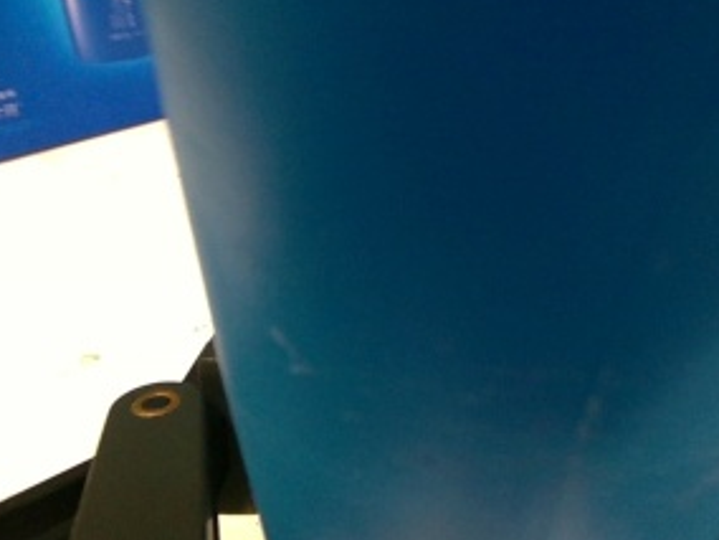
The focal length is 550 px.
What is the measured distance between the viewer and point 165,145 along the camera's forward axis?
36.2 cm

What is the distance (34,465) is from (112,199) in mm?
166

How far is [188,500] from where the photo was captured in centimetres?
6.2

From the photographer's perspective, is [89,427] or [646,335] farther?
[89,427]

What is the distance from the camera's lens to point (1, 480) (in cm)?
18.1

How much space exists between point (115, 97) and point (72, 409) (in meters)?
0.24

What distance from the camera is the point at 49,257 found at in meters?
0.27

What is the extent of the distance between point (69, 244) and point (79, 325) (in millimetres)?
63

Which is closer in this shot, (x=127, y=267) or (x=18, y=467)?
(x=18, y=467)

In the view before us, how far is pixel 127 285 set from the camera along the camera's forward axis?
10.05 inches

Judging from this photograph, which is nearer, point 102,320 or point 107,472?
point 107,472

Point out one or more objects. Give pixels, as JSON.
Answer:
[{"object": "bottle", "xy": [497, 249]}]

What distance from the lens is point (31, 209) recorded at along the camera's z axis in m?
0.30

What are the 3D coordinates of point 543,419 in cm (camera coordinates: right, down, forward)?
(1.7, 1.4, 5.0)

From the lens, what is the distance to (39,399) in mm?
206

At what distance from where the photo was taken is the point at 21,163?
0.34 metres

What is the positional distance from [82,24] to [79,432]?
25.2 cm

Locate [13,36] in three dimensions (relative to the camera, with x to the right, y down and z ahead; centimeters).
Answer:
(-19.4, -13.1, 31.3)
